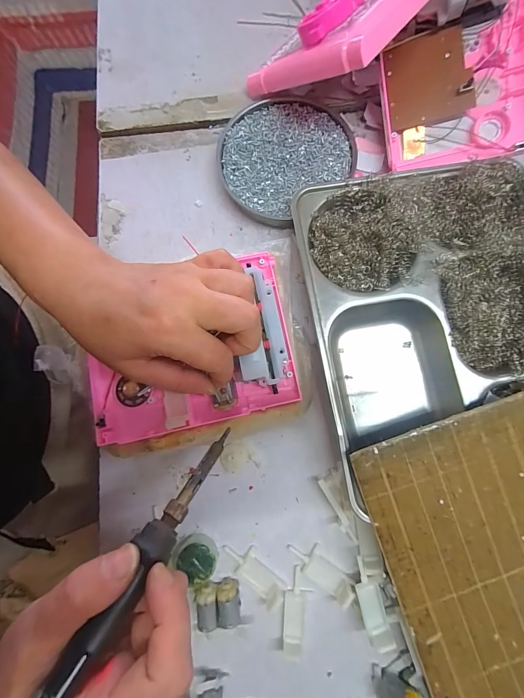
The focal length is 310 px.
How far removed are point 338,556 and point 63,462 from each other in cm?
30.1

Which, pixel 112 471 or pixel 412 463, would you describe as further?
pixel 112 471

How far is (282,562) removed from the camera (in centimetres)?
27.7

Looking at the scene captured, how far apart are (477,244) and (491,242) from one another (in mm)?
12

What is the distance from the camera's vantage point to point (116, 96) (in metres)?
0.34

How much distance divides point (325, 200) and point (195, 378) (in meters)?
0.19

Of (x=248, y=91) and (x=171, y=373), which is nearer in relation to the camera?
(x=171, y=373)

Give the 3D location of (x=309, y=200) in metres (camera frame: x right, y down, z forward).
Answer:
(0.044, -0.134, 0.272)

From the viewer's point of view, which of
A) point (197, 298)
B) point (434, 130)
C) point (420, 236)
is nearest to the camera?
point (197, 298)

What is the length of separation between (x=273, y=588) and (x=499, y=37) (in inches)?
20.21

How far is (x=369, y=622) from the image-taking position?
0.817 feet

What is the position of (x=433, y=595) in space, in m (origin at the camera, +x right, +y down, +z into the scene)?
(0.126, 0.178, 0.230)

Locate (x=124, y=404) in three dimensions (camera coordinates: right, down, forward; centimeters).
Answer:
(-11.0, 4.4, 26.8)

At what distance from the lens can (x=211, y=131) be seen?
33.8 centimetres

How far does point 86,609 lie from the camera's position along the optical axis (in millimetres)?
153

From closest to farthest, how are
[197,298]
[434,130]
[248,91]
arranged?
[197,298], [434,130], [248,91]

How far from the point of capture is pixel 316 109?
12.02 inches

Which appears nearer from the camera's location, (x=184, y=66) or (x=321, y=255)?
(x=321, y=255)

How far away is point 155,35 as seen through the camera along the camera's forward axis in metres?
0.35

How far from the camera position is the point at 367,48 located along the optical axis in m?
0.20

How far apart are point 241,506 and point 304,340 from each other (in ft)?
0.51

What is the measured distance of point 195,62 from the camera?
341 mm

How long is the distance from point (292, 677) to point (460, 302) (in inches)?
13.07
